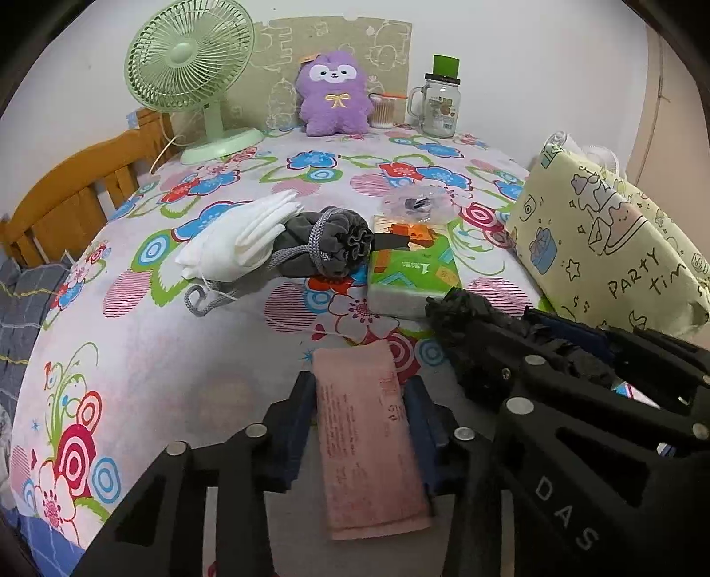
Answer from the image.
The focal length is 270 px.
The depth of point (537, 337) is 4.1 in.
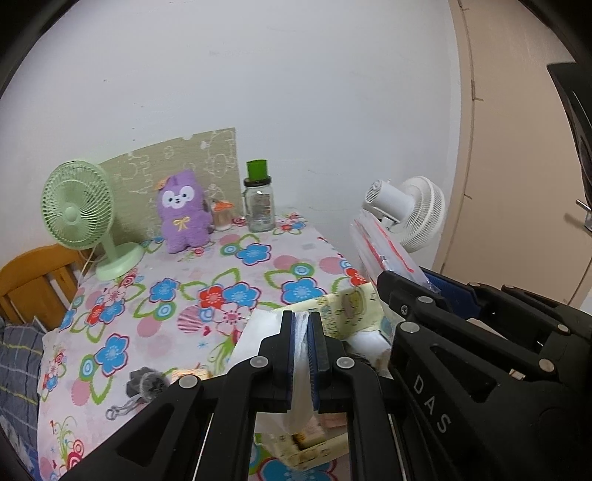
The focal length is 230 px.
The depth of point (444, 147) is 33.6 in.
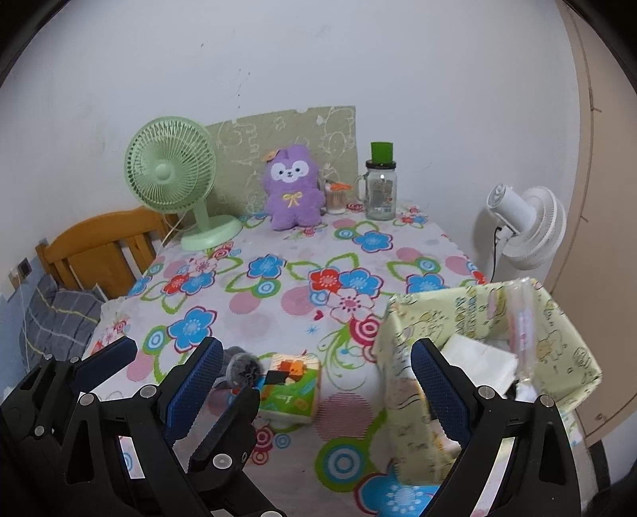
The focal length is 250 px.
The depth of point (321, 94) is 20.0 in.
